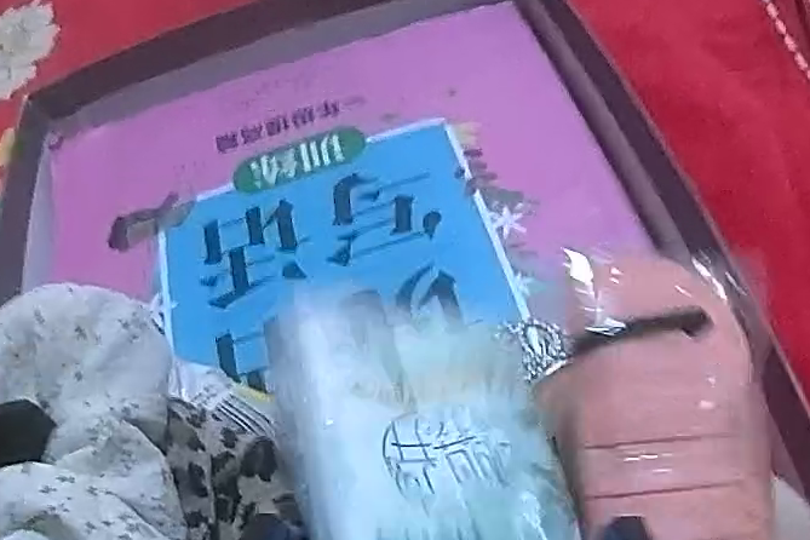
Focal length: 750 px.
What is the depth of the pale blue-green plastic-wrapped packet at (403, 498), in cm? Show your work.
Real size ≈ 4.7 cm
Endpoints: (304, 515), (560, 472)
Size in the image = √((560 - 304)² + (515 - 472)²) = 260 px
Depth = focal length × real size / size in the image = 750 × 4.7 / 260 = 13.6 cm
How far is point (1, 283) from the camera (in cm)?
23.2
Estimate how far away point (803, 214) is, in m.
0.224
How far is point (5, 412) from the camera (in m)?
0.124
